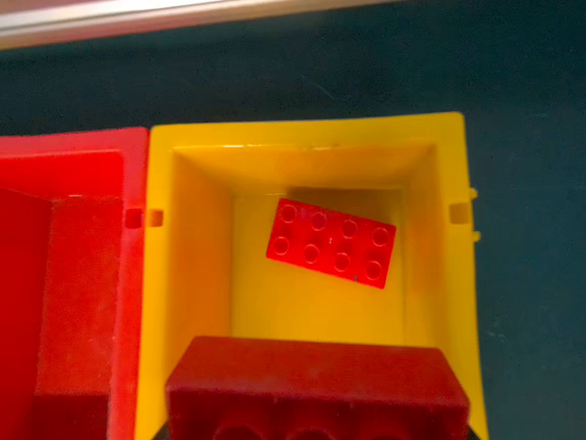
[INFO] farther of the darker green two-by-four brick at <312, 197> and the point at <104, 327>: darker green two-by-four brick not found
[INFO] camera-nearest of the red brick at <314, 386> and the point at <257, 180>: red brick at <314, 386>
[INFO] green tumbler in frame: N
